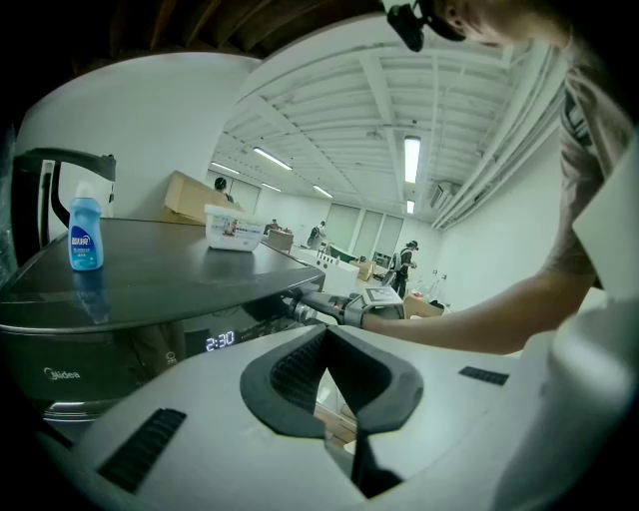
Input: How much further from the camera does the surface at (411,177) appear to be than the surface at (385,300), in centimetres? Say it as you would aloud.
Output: One hundred eighty-eight centimetres.
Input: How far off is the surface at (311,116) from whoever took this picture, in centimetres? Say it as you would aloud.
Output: One hundred eighty-four centimetres.
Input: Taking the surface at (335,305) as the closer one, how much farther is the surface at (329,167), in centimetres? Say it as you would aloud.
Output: Three hundred twenty-five centimetres.
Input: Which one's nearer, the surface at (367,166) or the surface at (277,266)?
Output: The surface at (277,266).
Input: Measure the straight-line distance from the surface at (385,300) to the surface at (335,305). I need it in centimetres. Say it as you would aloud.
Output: Nine centimetres.
